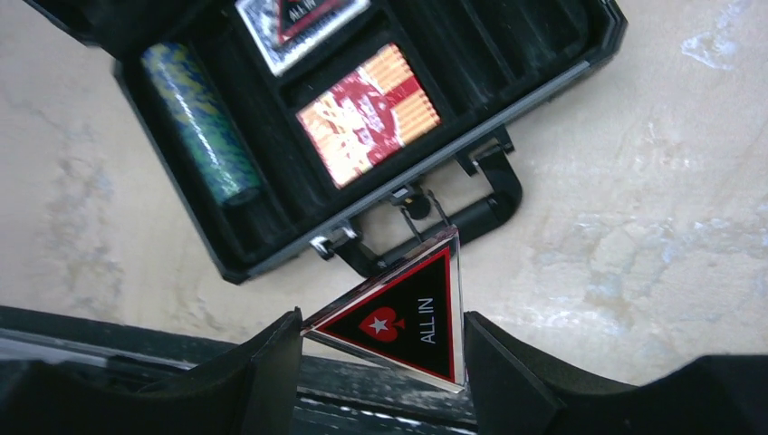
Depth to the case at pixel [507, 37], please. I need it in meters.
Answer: 0.268
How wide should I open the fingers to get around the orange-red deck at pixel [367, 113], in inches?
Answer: 3.5
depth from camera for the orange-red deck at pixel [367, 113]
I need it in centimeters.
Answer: 28.3
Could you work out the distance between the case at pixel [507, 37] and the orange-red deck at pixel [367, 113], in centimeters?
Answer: 11.0
